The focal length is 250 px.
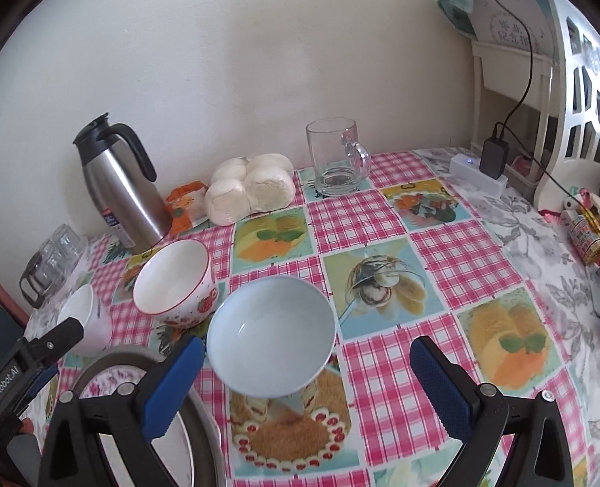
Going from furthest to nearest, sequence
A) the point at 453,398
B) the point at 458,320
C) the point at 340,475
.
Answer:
the point at 458,320, the point at 340,475, the point at 453,398

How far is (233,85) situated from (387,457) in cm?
59.1

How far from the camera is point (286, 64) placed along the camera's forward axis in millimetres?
390

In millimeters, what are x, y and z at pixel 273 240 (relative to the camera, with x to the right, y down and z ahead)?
(-37, -5, 351)

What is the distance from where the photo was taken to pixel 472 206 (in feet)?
1.06

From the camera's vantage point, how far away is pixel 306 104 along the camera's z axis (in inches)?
17.71

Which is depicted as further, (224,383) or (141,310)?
(141,310)

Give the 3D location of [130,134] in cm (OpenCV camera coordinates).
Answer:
(-26.9, -18.0, 30.1)

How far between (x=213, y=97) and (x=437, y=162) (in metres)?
0.46

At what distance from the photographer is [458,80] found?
40.2cm

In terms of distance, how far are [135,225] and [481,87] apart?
0.79 meters

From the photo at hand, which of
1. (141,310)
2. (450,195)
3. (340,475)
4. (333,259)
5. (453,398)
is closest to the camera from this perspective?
(453,398)

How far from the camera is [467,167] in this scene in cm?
36.1

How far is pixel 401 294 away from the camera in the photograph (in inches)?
9.81

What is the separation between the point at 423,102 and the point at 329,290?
48.3 cm

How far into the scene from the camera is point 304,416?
7.11 inches

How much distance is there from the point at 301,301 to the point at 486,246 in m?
0.26

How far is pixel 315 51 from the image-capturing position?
1.228 ft

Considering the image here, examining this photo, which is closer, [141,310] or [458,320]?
[458,320]

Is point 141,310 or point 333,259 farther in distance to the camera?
point 333,259

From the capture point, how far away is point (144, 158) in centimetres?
33.1

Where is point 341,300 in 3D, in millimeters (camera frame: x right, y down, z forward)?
(45, 62, 262)

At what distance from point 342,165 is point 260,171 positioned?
127mm
